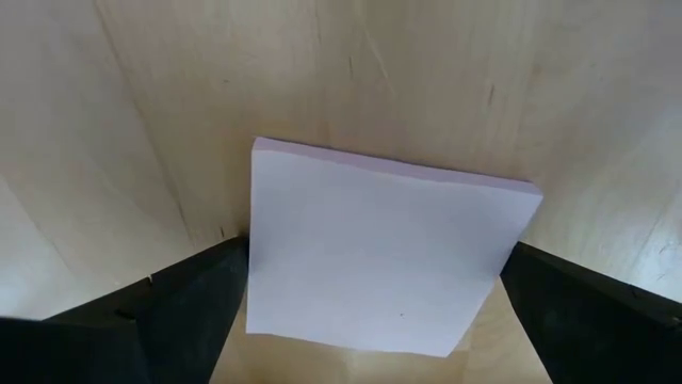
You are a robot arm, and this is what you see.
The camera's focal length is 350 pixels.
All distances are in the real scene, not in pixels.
Operator: Report the point-to-point distance between the spot at 262,341 and the spot at 144,268.
Robot: 5 centimeters
Operator: What's nearer the camera in this picture, the spot at 255,207 or the spot at 262,341?
Robot: That would be the spot at 255,207.
Operator: If you measured from the camera, would the spot at 144,268 or the spot at 258,351 be closer?
Robot: That's the spot at 144,268.
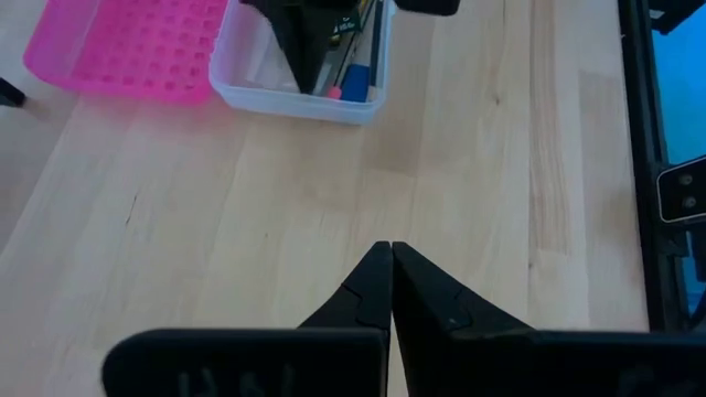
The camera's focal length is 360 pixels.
Operator: Report the point-to-point distance between the spot at 359,244 and the spot at 500,152.
Robot: 14 centimeters
Operator: What's nearer the camera in this picture, the spot at 579,216 or the spot at 288,54?
Robot: That would be the spot at 288,54.
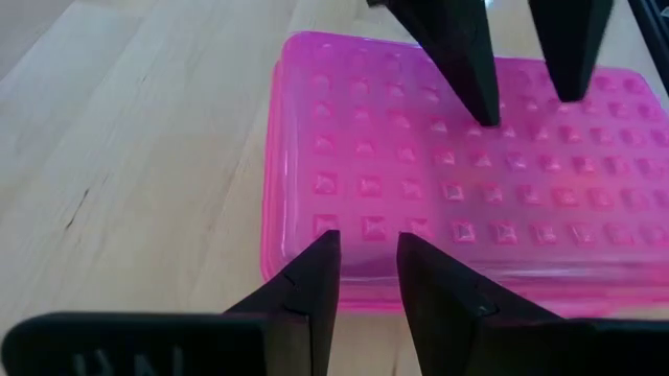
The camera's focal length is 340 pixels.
Operator: Report the point-to-point distance between the spot at 115,154 and the spot at 462,238.
Robot: 17 centimeters
Operator: What's nearer the camera in this picture, the spot at 42,136 or the spot at 373,29?
Robot: That would be the spot at 42,136.
